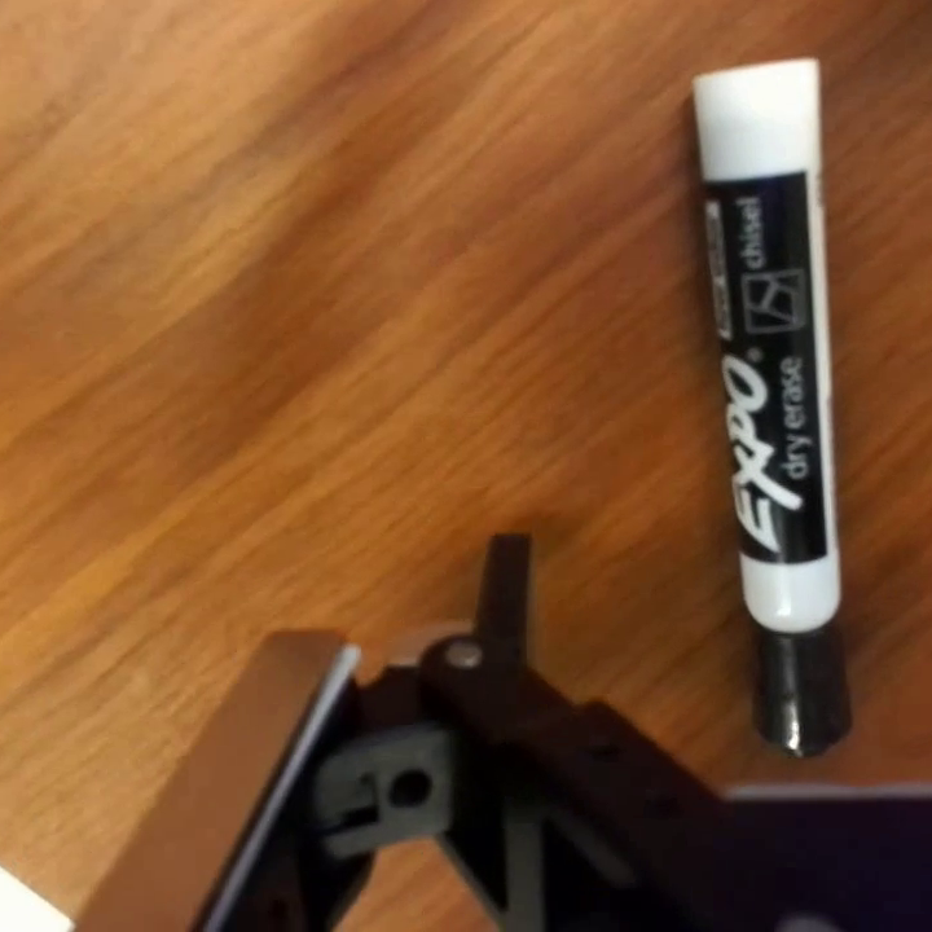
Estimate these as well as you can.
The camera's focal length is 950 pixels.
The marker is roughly 0.016 metres across.
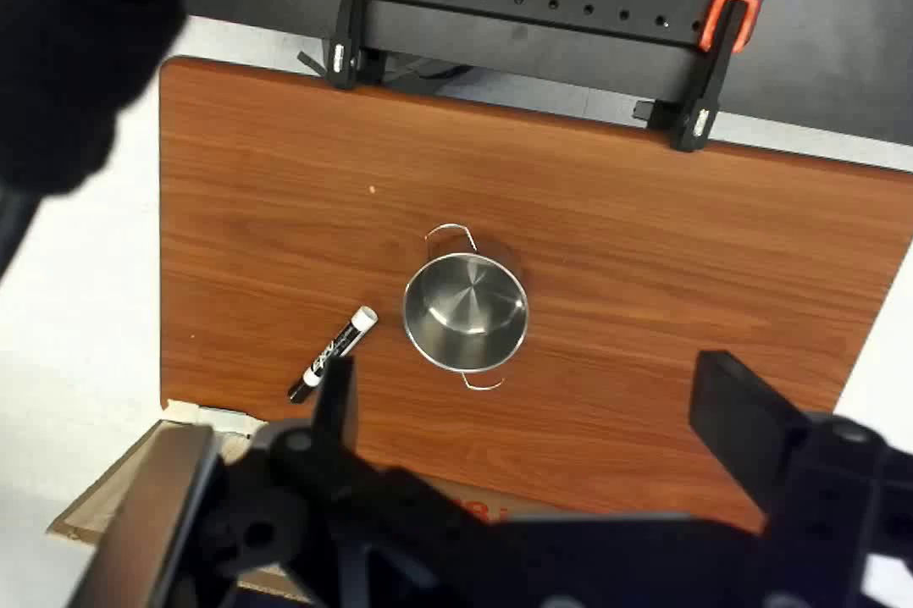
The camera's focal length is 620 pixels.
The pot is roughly 0.101 metres across.
